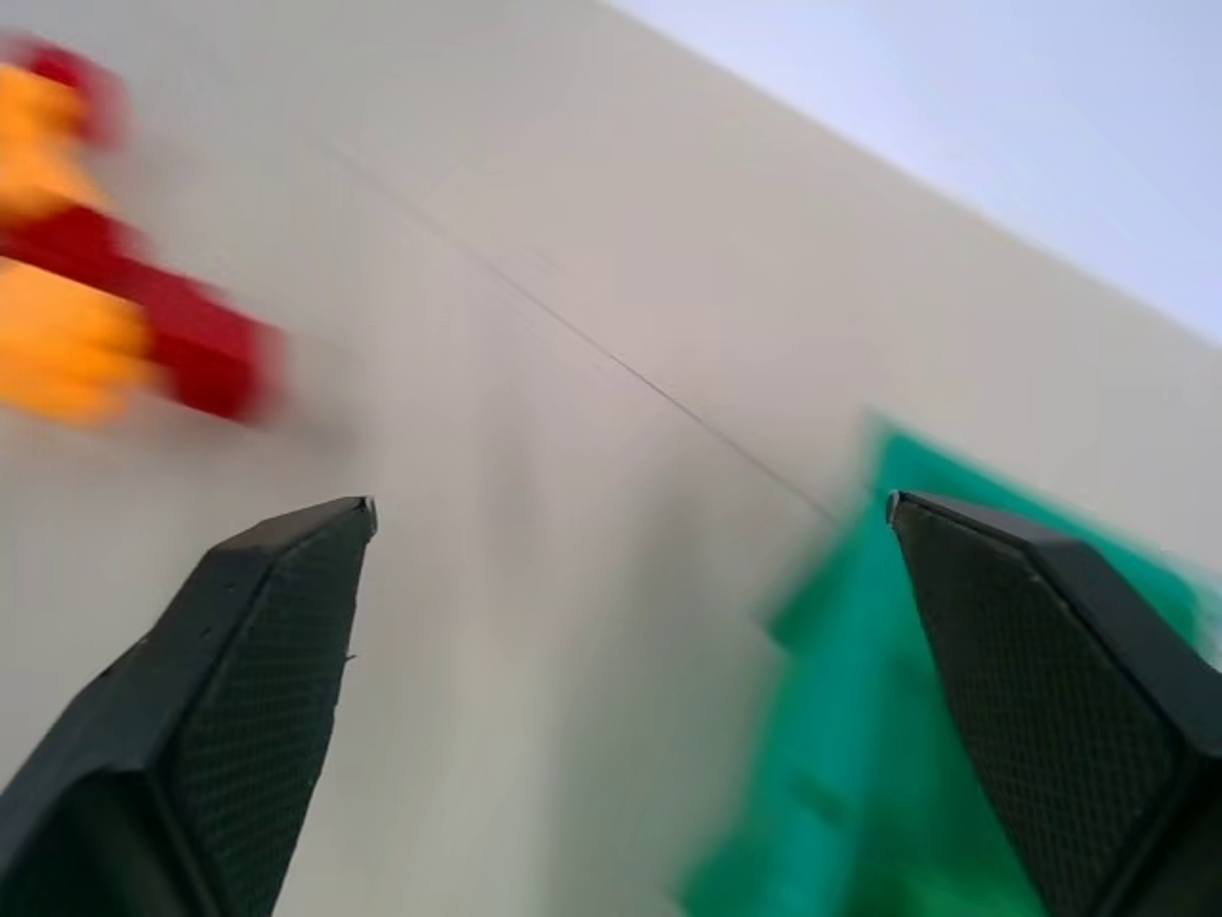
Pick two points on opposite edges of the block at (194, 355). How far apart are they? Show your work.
Real size ≈ 3.6 cm
Edge pixels: (179, 401), (216, 293)
Size in pixels = √((216 − 179)² + (401 − 293)²) = 114 px
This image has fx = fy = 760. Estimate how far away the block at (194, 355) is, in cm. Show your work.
Depth = focal length × real size ÷ size in pixels = 760 × 3.6 ÷ 114 = 24.0 cm
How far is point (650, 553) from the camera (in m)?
0.26
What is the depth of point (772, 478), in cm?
29.7
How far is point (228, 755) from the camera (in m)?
0.06
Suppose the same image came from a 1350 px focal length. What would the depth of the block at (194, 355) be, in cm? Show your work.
Depth = focal length × real size ÷ size in pixels = 1350 × 3.6 ÷ 114 = 42.6 cm
